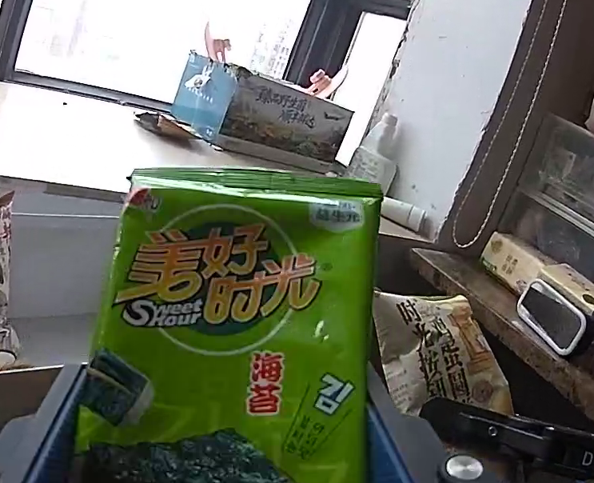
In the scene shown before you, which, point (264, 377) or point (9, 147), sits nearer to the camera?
point (264, 377)

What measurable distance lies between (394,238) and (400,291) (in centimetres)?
11.6

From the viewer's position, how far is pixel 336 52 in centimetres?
120.1

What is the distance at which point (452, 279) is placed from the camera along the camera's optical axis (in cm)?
78.4

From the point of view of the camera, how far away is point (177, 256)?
113 mm

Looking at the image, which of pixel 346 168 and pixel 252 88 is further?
pixel 346 168

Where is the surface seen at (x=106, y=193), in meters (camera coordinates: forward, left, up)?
(0.506, 0.206, 0.053)

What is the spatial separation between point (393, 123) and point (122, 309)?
945 mm

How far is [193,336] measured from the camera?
105mm

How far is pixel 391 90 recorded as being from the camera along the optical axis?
3.345 ft

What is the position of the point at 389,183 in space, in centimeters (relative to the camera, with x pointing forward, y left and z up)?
(99.5, -19.2, 11.7)

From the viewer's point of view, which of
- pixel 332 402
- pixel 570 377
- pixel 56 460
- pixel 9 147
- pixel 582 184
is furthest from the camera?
pixel 582 184

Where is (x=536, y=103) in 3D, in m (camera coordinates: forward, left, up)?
(0.870, -0.485, 0.268)

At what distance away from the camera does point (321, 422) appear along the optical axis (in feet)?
0.32

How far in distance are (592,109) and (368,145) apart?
0.48 metres

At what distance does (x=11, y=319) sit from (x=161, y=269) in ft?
1.34

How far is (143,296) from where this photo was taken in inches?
4.26

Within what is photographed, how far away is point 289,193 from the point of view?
126 millimetres

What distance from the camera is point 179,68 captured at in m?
1.08

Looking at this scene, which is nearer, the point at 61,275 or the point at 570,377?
the point at 61,275

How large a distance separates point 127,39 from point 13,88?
0.975 feet

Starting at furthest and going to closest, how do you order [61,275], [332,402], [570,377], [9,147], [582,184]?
[582,184]
[570,377]
[9,147]
[61,275]
[332,402]

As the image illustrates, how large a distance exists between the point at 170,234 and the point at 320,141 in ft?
3.14
